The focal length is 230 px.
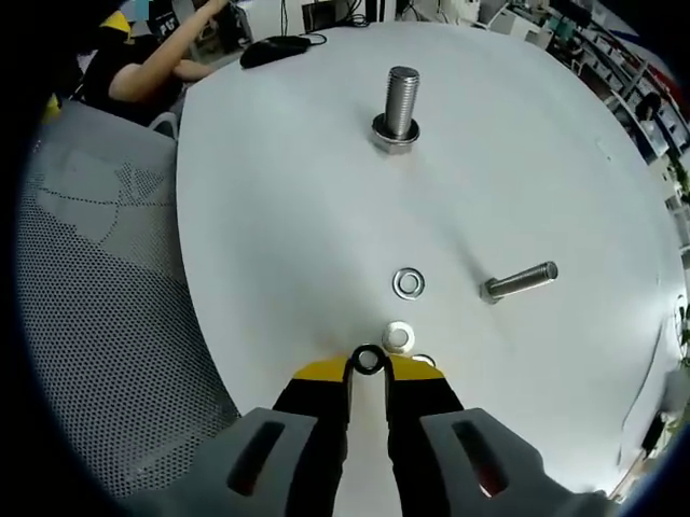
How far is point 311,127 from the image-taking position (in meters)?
0.172

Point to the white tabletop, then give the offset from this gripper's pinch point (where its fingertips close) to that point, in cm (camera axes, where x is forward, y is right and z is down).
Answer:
(280, 215), offset (2.1, -6.5, -8.5)

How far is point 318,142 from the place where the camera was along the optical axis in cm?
16.6

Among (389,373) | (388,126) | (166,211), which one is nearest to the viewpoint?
(389,373)

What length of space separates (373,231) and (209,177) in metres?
0.155

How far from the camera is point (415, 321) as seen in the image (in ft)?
0.419

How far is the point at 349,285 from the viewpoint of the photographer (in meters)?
0.135

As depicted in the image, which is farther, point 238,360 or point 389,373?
point 238,360

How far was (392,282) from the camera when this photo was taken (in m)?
0.135

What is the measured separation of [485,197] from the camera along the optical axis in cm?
15.0

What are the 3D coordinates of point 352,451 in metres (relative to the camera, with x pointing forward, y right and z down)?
(0.105, -0.004, 0.123)

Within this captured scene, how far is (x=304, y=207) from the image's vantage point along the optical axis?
0.492ft

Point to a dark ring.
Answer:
[369,360]

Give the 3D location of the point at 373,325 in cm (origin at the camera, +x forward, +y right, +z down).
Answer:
(12.8, 0.9, 3.9)

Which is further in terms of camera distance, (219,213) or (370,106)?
(370,106)

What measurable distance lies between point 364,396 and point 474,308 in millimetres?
87

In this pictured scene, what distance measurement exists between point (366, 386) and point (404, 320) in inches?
1.81

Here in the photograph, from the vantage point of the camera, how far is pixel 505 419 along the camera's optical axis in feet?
0.342

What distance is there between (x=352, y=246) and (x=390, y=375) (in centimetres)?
8.1
